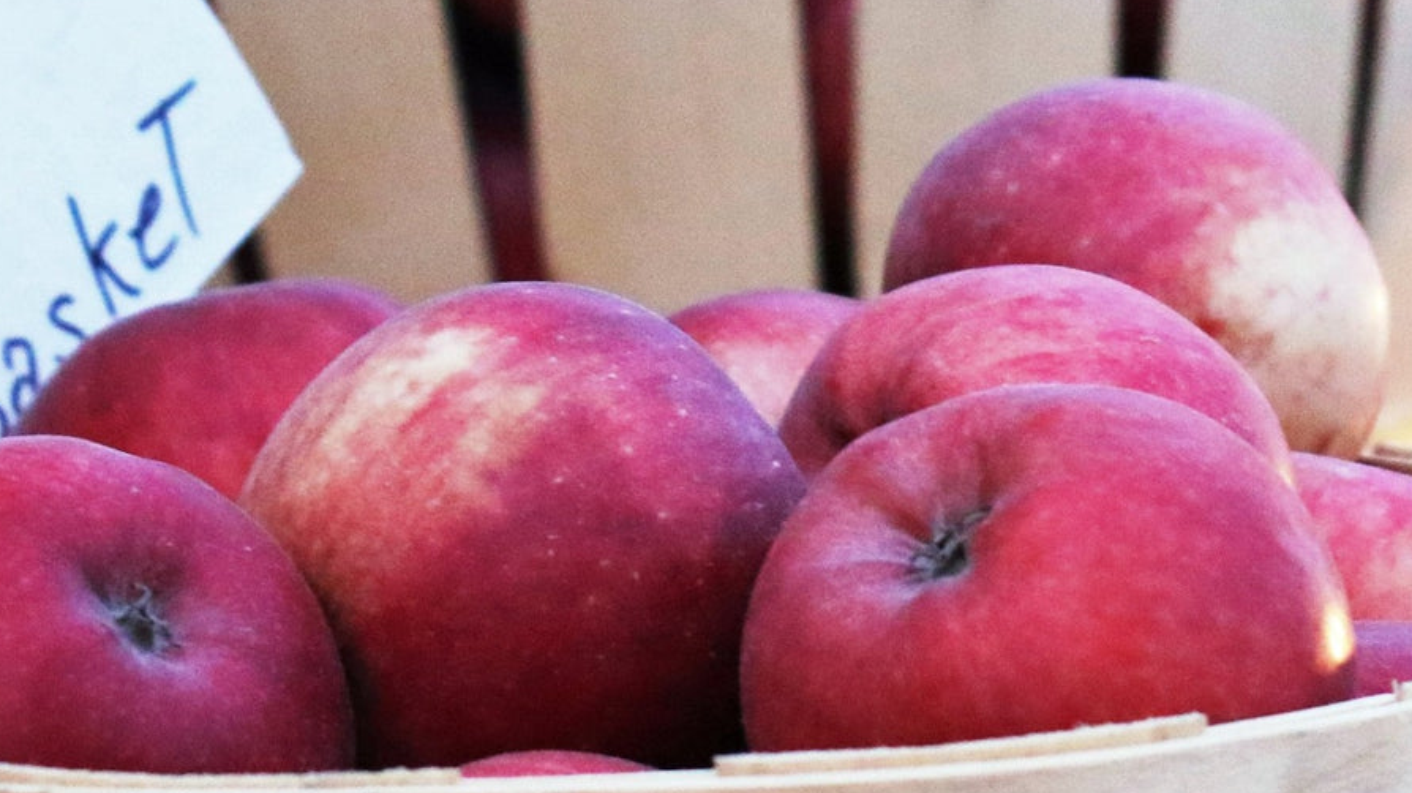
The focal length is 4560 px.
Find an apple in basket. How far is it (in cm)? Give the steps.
Position in the image: (1172, 231)
Edges: (956, 138), (1384, 329)
Size in the image = sqrt((1384 - 956)^2 + (329 - 138)^2) = 469 px
Physical size: about 7.4 cm
Distance = focal length * physical size / size in the image = 4560 * 7.4 / 469 = 71.9 cm
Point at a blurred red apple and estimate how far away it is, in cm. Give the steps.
Position in the image: (1038, 578)
Edges: (754, 605), (1321, 552)
Size in the image = sqrt((1321 - 754)^2 + (605 - 552)^2) = 569 px
Physical size: about 7.2 cm
Distance = focal length * physical size / size in the image = 4560 * 7.2 / 569 = 57.7 cm
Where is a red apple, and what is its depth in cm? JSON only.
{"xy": [46, 623], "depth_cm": 58.4}
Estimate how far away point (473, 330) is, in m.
0.639
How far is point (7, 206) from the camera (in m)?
0.746
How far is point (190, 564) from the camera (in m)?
0.608
